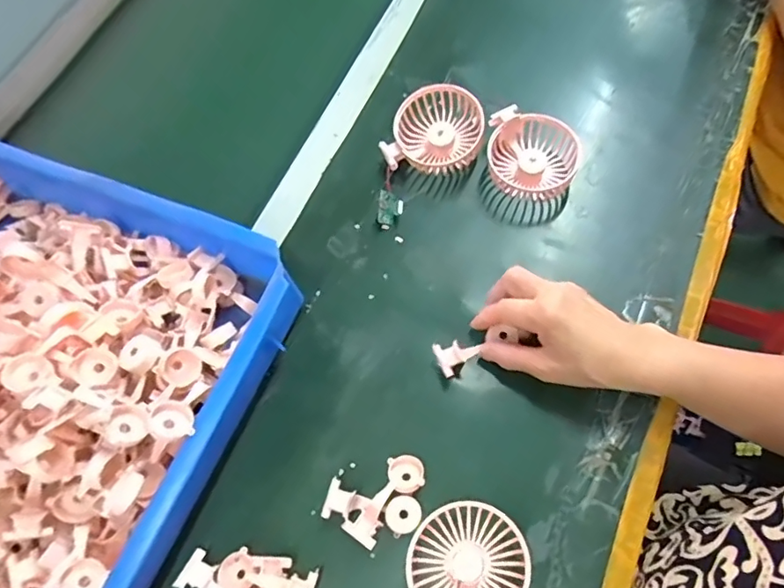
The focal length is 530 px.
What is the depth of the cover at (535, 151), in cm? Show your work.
Endpoints: (487, 155), (582, 155)
Actual span ≈ 9.6 cm
Apparent span = 582 − 487 = 95 px
Distance from the camera = focal length × actual span ÷ apparent span = 530 × 9.6 ÷ 95 = 53.6 cm
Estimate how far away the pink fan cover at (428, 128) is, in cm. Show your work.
Endpoints: (392, 128), (485, 128)
Actual span ≈ 9.4 cm
Apparent span = 485 − 392 = 93 px
Distance from the camera = focal length × actual span ÷ apparent span = 530 × 9.4 ÷ 93 = 53.6 cm
